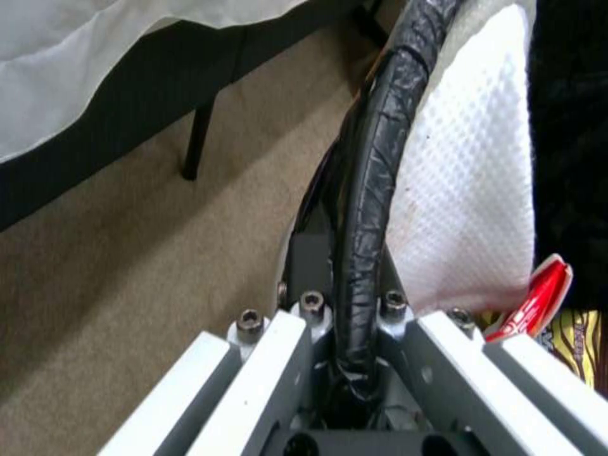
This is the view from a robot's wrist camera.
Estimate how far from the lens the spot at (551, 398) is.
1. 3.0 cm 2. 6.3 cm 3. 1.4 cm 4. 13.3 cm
2

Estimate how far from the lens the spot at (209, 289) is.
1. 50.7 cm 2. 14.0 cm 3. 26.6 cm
1

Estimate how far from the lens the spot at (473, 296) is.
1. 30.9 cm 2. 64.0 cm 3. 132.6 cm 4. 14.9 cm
4

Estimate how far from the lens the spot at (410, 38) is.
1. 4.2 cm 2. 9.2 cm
2

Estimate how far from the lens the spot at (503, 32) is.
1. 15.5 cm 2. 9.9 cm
2

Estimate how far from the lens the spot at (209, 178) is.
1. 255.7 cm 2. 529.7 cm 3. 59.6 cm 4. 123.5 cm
3

